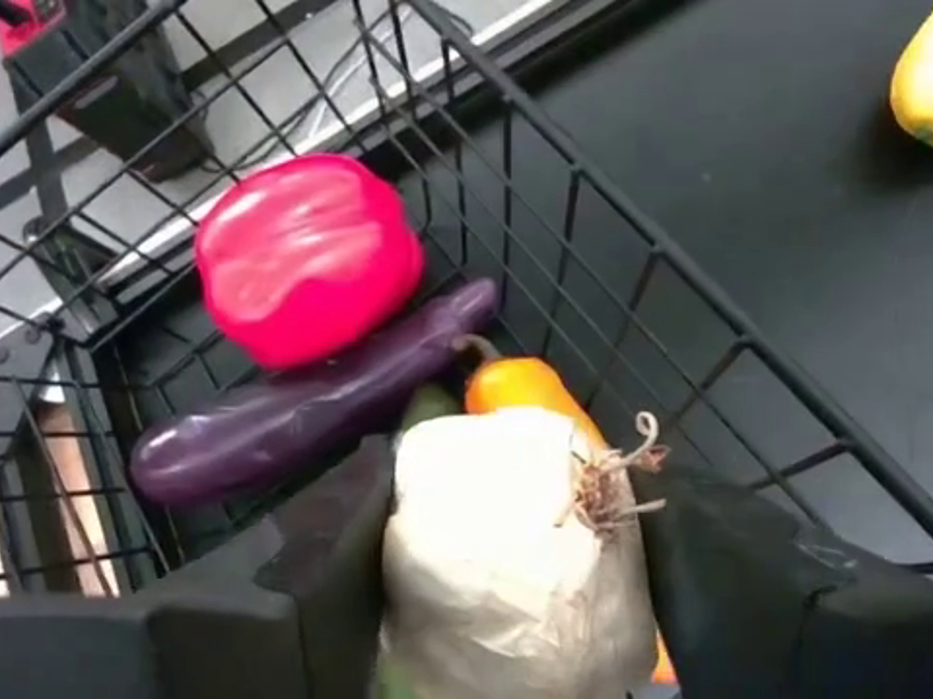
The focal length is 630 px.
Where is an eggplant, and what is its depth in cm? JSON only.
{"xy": [230, 447], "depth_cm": 24.6}
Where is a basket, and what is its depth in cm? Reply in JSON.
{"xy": [113, 356], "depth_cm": 31.3}
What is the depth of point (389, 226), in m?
0.23
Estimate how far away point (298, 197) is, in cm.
22.8
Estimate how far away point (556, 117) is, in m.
0.29
